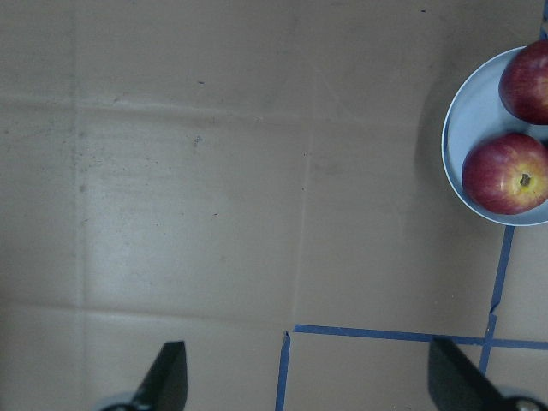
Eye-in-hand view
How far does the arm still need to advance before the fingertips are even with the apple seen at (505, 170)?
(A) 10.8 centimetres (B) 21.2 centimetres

B

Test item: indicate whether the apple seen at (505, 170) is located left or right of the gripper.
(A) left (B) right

B

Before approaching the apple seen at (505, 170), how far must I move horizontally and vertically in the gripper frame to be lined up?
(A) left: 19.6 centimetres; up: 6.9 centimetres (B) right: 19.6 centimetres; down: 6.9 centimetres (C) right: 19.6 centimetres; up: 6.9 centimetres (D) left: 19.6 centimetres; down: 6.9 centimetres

C

